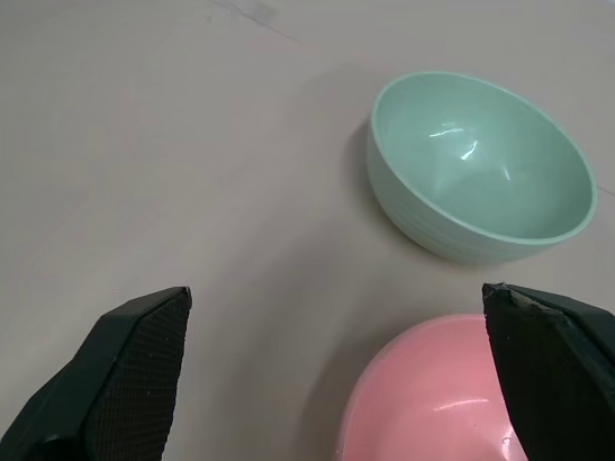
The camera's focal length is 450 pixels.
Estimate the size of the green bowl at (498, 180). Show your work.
Real size ~ 12.6 cm
Opposite edges: (369, 137), (593, 212)
Size in pixels = sqrt((593 - 369)**2 + (212 - 137)**2) = 236 px
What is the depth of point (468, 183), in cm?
28.9
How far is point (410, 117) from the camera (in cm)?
28.1
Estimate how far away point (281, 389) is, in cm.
20.6
